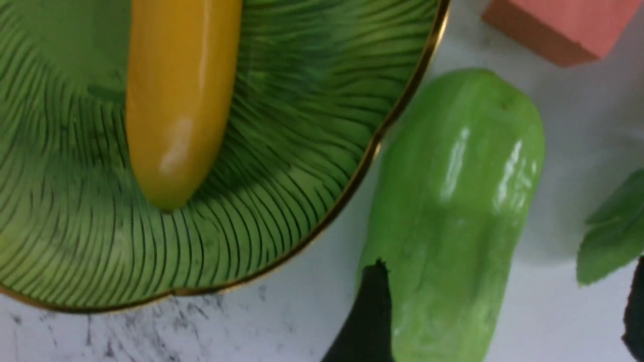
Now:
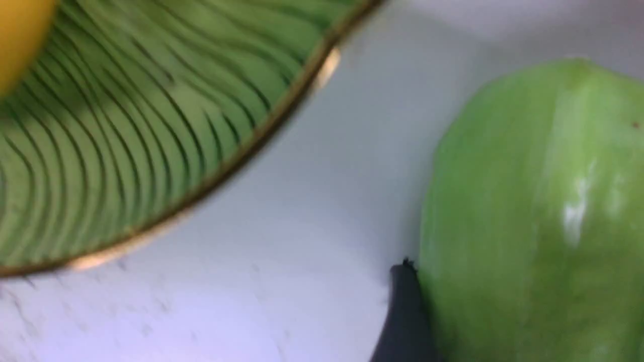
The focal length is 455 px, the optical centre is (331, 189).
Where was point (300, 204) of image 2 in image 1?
hidden
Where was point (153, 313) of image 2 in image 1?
[284, 334]
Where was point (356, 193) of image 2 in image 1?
hidden
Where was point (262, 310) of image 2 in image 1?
hidden
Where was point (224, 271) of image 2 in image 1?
[330, 299]
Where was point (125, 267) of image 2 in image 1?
[265, 300]
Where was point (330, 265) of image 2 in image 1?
hidden
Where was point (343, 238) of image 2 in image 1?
hidden
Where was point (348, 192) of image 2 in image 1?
hidden
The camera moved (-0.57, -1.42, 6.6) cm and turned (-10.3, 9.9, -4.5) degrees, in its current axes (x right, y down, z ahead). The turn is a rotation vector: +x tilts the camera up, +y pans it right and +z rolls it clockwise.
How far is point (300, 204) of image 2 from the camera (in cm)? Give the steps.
Same point in image 1: hidden, so can't triangulate
Depth by eye ≈ 13.1 cm
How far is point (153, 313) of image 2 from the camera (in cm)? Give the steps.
Same point in image 1: (284, 334)
Lens distortion: small
Corrected for the turn = (284, 334) rotated by (10.3, -9.9, 4.5) degrees = (198, 244)
Disparity in y = 244 − 313 = -69 px
Pixels from centre = 244 − 189 = 55 px
Depth = (focal length × move down − pixels from centre × move ahead) ÷ disparity = (455 × (-1.42) − 55 × 6.6) ÷ (-69) = (-646.1 − 363) ÷ (-69) = -1009.1 ÷ (-69) = 14.6 cm
